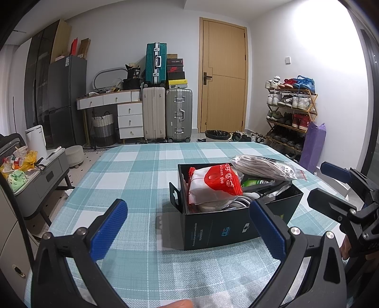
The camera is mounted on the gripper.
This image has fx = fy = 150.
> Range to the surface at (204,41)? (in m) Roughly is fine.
1.9
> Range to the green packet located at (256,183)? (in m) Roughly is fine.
0.2
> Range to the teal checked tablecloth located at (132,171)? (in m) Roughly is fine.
0.4
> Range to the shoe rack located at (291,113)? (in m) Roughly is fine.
1.4
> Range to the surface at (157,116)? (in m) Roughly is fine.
1.8
